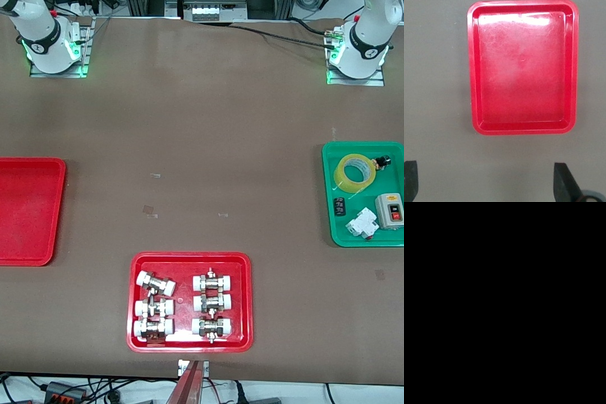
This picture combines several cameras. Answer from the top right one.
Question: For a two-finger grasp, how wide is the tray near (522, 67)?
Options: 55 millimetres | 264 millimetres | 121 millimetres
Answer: 264 millimetres

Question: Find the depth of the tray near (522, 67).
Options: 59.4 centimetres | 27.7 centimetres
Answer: 59.4 centimetres

